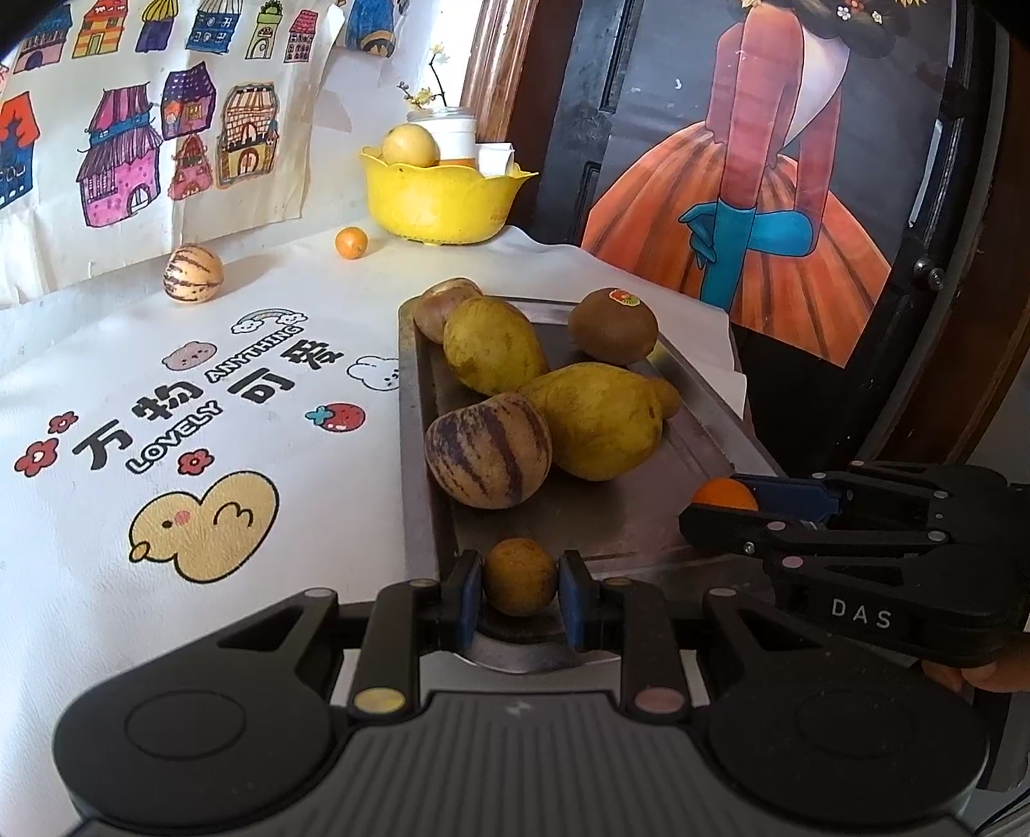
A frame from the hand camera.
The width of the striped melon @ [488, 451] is 5 cm.
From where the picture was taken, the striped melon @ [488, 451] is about 18 cm away.
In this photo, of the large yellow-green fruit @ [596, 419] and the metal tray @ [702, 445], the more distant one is the metal tray.
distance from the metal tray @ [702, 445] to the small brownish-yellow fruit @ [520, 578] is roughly 18 cm
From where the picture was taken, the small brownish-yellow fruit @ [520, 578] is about 14 cm away.
